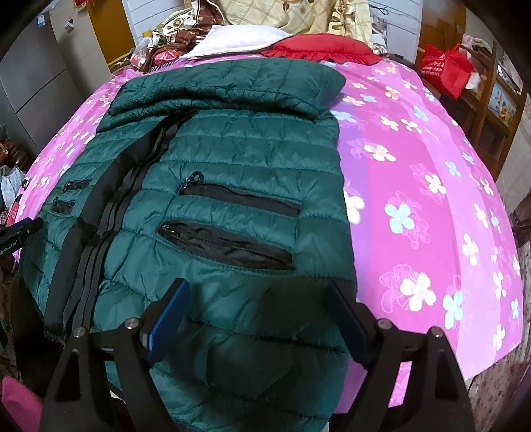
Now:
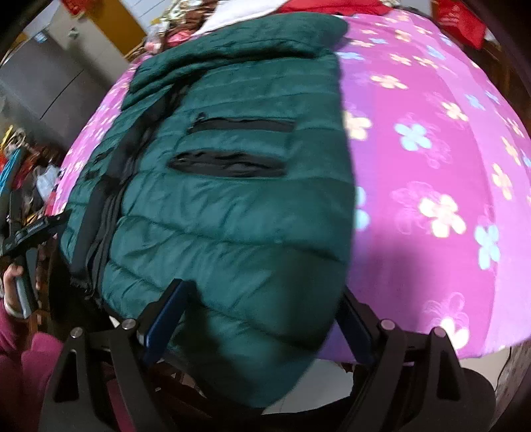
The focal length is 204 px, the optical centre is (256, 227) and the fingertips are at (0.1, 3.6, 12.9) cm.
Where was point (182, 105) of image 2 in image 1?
[171, 151]
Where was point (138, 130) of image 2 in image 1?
[118, 170]
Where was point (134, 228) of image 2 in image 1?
[125, 301]
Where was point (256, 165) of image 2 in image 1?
[265, 256]
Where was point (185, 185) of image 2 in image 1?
[186, 266]
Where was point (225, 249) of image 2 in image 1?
[237, 340]
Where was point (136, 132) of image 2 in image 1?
[116, 172]
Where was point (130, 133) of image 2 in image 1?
[110, 172]
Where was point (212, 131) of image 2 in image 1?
[211, 201]
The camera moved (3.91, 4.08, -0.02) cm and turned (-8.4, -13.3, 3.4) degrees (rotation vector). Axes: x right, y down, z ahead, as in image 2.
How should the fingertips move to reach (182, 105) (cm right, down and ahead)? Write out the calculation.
Match in image 1: (171, 151)
Lens distortion: too large to triangulate
Depth ≈ 21.4 cm
Right of the camera ≈ -9.4 cm
Down from the camera ≈ -15.5 cm
Offset = (right, down, depth) - fingertips = (-9.4, -15.5, 21.4) - (0.1, 3.6, 12.9) = (-9.5, -19.1, 8.5) cm
Is that point where the fingertips would close? no
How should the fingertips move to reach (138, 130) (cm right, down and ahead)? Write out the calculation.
Match in image 1: (118, 170)
Lens distortion: too large to triangulate
Depth ≈ 21.9 cm
Right of the camera ≈ -16.0 cm
Down from the camera ≈ -13.1 cm
Offset = (right, down, depth) - fingertips = (-16.0, -13.1, 21.9) - (0.1, 3.6, 12.9) = (-16.1, -16.7, 9.0) cm
Is that point where the fingertips would close? no
